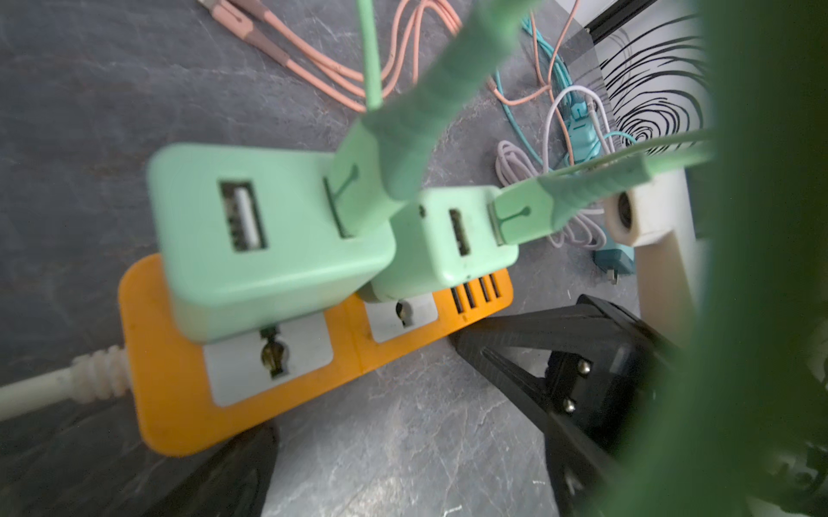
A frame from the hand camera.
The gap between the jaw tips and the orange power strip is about 6.1 centimeters.
